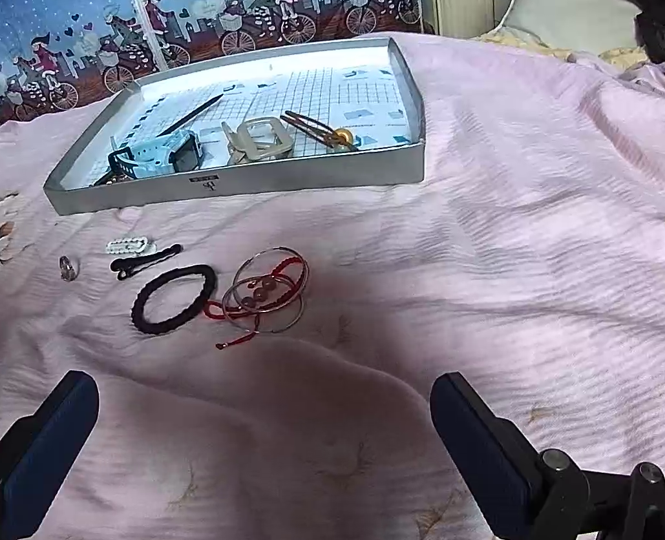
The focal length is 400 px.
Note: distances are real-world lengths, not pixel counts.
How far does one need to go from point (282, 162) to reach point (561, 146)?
0.749ft

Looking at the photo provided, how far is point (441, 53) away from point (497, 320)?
0.361 m

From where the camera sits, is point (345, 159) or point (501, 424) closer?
point (501, 424)

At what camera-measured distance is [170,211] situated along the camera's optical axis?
11.52 inches

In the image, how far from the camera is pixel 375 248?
239 mm

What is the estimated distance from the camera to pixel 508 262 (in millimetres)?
211

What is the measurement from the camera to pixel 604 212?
21.0cm

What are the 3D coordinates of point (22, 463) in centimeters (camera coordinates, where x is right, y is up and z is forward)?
(-5.9, -4.0, 5.3)

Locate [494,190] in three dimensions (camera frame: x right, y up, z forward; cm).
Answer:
(11.4, 5.4, 25.8)

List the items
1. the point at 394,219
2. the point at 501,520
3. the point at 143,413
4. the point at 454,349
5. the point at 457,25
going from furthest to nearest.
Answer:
the point at 457,25
the point at 394,219
the point at 454,349
the point at 143,413
the point at 501,520

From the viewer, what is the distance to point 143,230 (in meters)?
0.283

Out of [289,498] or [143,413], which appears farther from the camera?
[143,413]

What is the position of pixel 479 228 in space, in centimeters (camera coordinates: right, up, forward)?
(9.3, 2.5, 23.6)

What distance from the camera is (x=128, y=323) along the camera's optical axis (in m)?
0.213

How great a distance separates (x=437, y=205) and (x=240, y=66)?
1.100 feet

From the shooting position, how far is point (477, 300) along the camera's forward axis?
19.7 centimetres

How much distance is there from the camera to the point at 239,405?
6.45 inches

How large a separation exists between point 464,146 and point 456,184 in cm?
4.5

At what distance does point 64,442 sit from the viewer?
7.2 cm

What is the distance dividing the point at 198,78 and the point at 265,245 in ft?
1.103

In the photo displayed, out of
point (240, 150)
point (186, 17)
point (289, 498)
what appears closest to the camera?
point (289, 498)

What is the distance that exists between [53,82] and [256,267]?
114.9cm

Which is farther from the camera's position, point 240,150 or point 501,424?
point 240,150
